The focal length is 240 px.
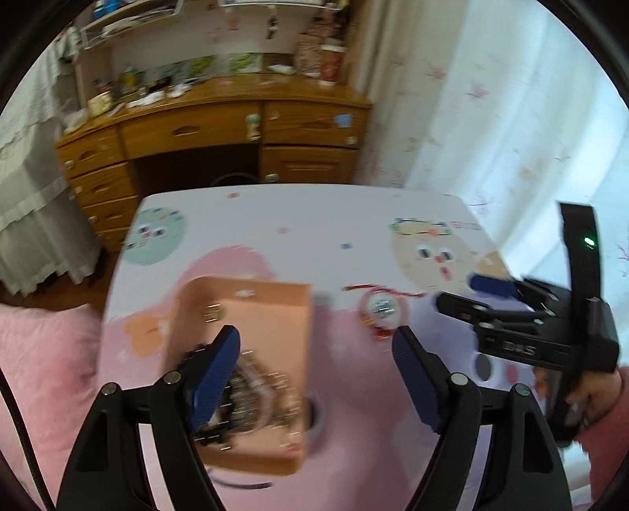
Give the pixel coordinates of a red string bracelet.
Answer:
(381, 311)

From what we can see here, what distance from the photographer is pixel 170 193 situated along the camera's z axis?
1.176 ft

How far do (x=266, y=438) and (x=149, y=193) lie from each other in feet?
3.326

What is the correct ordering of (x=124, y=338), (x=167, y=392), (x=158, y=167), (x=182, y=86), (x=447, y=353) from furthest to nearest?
(x=158, y=167) > (x=182, y=86) > (x=447, y=353) > (x=124, y=338) > (x=167, y=392)

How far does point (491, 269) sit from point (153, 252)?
1.831ft

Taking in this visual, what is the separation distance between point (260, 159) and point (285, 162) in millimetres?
89

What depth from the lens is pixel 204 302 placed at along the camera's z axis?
0.796 ft

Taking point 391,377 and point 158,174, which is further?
point 158,174

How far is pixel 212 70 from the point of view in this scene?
79.3 centimetres

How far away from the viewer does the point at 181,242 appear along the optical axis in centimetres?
30.1

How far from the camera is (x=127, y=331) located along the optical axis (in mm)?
216

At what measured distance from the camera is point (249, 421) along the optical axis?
16.7 centimetres

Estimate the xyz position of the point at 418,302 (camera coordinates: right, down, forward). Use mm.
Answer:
(138, 46, 294)

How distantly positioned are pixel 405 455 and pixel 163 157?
3.736 feet

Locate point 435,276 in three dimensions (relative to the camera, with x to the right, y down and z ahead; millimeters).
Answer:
(181, 15, 325)

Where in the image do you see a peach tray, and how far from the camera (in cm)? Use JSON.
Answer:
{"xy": [275, 299], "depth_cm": 25.3}

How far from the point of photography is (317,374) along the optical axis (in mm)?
227

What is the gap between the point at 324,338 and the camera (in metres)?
0.252

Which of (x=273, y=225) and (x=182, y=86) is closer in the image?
(x=273, y=225)

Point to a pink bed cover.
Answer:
(39, 374)
